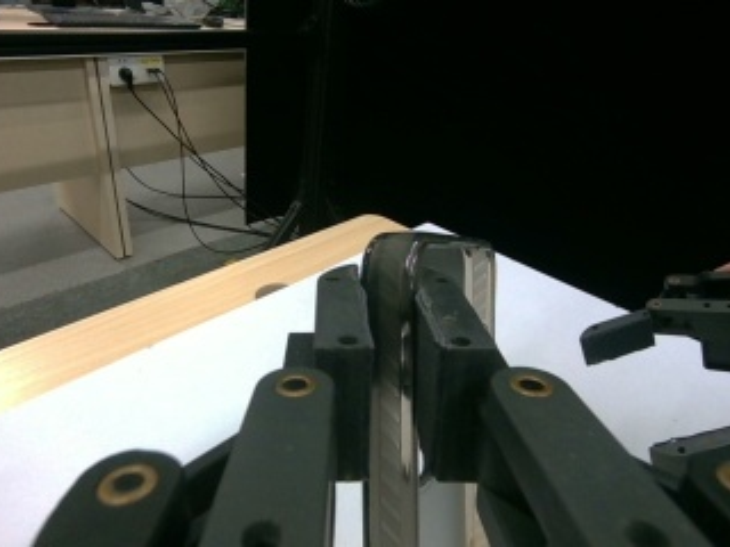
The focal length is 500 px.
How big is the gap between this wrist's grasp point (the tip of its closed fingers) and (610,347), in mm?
231

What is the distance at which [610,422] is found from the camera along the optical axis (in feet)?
1.288

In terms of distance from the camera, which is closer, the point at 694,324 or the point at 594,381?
the point at 694,324

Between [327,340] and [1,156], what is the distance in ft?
5.424

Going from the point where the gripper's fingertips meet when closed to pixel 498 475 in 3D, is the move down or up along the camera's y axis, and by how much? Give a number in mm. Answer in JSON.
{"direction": "down", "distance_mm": 22}

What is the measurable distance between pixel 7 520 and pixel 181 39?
110.2 cm

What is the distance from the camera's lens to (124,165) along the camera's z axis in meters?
1.590

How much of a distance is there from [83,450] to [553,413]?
0.338m

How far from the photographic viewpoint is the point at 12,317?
1.407 meters

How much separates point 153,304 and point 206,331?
0.095m

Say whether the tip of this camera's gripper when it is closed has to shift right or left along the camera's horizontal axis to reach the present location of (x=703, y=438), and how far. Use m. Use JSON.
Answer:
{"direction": "right", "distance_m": 0.144}

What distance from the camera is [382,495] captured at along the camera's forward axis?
94 mm

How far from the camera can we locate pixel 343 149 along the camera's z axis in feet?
4.902

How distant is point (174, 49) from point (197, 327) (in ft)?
3.029

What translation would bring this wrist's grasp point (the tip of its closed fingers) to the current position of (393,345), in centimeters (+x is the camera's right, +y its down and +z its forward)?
(0.1, 0.6, -1.6)

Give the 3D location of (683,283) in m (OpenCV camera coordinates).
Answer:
(0.183, 0.006, 0.293)

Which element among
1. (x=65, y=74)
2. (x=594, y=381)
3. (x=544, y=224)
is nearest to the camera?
(x=594, y=381)

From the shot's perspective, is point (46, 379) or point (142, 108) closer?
point (46, 379)

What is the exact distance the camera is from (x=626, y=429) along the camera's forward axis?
0.388 metres

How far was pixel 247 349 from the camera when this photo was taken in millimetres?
417

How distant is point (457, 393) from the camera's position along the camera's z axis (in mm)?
78

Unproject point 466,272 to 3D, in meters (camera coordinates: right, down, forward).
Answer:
(0.023, 0.000, 0.113)

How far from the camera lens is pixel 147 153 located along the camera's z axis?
162.5 centimetres

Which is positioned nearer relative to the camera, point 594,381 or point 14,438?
point 14,438

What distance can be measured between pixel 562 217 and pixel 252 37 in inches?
34.90

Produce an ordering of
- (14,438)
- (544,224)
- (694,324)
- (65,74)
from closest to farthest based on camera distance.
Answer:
1. (694,324)
2. (14,438)
3. (544,224)
4. (65,74)

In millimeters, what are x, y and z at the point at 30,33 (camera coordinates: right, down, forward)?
(-630, -454, 897)
